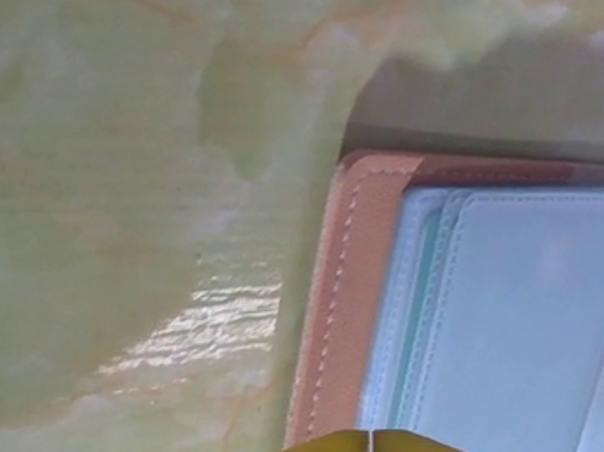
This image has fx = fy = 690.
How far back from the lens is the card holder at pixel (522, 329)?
That's 136 millimeters.

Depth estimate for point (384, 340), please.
It's about 122 millimeters away.

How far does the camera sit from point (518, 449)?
I'd estimate 149 millimeters.

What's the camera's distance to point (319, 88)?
107 millimeters from the camera.

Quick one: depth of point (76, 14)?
Looks like 87 millimeters.

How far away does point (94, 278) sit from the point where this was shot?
That's 100 millimeters.

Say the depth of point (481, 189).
119 millimeters, roughly.

